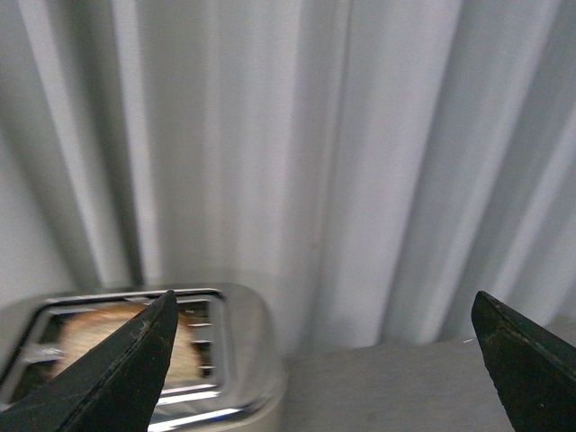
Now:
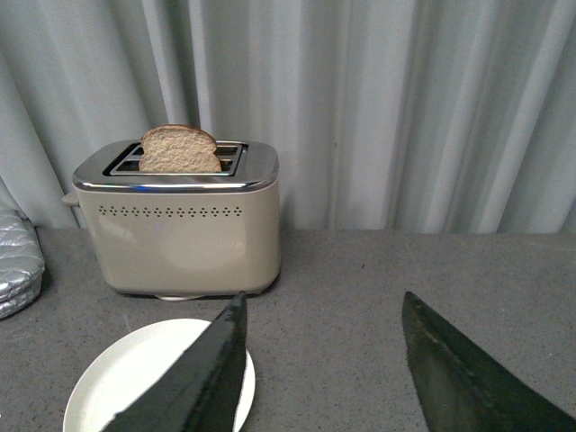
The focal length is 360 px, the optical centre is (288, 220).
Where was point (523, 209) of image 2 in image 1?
[512, 300]
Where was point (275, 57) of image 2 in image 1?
[247, 163]
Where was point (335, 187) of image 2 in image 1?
[315, 299]
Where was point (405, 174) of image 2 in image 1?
[396, 278]
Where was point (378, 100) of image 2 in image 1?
[375, 210]
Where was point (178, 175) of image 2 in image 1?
hidden
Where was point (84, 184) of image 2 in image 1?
out of view
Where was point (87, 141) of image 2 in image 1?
out of view
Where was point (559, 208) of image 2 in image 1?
[549, 299]
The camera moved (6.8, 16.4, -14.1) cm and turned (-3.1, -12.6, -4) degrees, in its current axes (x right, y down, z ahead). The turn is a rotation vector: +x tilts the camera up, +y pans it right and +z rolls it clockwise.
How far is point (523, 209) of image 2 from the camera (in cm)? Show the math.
Same point in image 1: (512, 300)
Lens distortion: small
Without the rotation = (512, 300) rotated by (3.1, 12.6, 4) degrees = (630, 314)
Disparity in x = 630 − 523 = 107 px
Pixels from centre = 630 − 288 = 342 px
Depth = (focal length × move right − pixels from centre × move ahead) ÷ disparity = (360 × 6.8 − 342 × (-14.1)) ÷ 107 = (2448 − (-4822.2)) ÷ 107 = 7270.2 ÷ 107 = 67.9 cm
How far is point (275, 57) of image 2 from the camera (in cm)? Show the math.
Same point in image 1: (247, 163)
Lens distortion: small
Without the rotation = (247, 163) rotated by (3.1, 12.6, 4) degrees = (331, 143)
Disparity in y = 143 − 57 = 86 px
Pixels from centre = 143 − 220 = -77 px
Depth = (focal length × move down − pixels from centre × move ahead) ÷ disparity = (360 × 16.4 − (-77) × (-14.1)) ÷ 86 = (5904 − 1085.7) ÷ 86 = 4818.3 ÷ 86 = 56.0 cm
